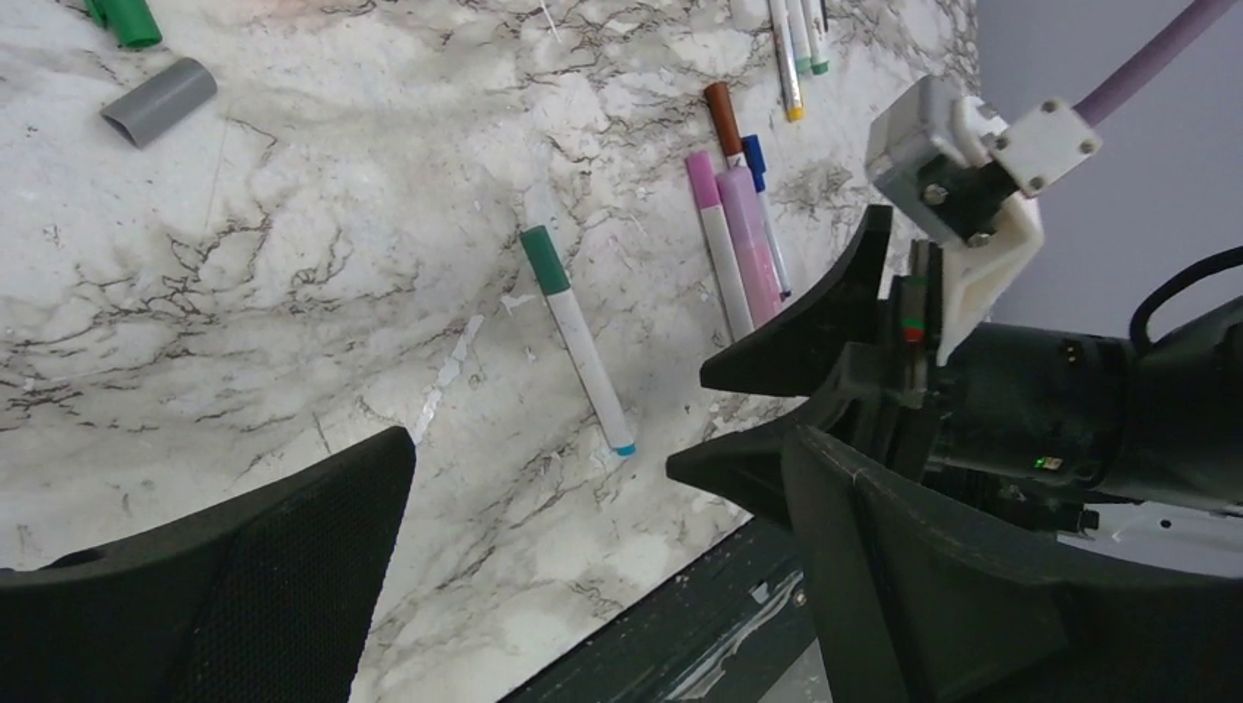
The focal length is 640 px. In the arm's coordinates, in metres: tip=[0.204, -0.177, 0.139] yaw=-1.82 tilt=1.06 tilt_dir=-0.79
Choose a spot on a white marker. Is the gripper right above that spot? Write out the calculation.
White marker: at (537, 242)
Where the gripper would land: (374, 401)
Offset right in the image ≈ 0.071 m
Offset up in the image ≈ 0.067 m
Image right, in the arm's axes = (cos(yaw), sin(yaw)) = (cos(-1.82), sin(-1.82)) = (-0.247, -0.969)
Image up, in the arm's axes = (-sin(yaw), cos(yaw)) = (0.969, -0.247)
Move = offset right * image right + offset up * image up = 0.071 * (-0.247, -0.969) + 0.067 * (0.969, -0.247) = (0.047, -0.085) m
New position = tip + move = (0.204, -0.177) + (0.047, -0.085) = (0.251, -0.262) m
Length of the move = sqrt(0.047^2 + (-0.085)^2) = 0.097 m
Lined up (within 0.02 m)? 0.097 >= 0.02, so no
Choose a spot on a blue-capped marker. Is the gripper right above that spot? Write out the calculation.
Blue-capped marker: at (752, 153)
Where the gripper would land: (374, 401)
Offset right in the image ≈ 0.222 m
Offset up in the image ≈ 0.135 m
Image right, in the arm's axes = (cos(yaw), sin(yaw)) = (cos(-1.82), sin(-1.82)) = (-0.247, -0.969)
Image up, in the arm's axes = (-sin(yaw), cos(yaw)) = (0.969, -0.247)
Move = offset right * image right + offset up * image up = 0.222 * (-0.247, -0.969) + 0.135 * (0.969, -0.247) = (0.076, -0.248) m
New position = tip + move = (0.204, -0.177) + (0.076, -0.248) = (0.280, -0.425) m
Length of the move = sqrt(0.076^2 + (-0.248)^2) = 0.259 m
Lined up (within 0.02 m)? 0.259 >= 0.02, so no
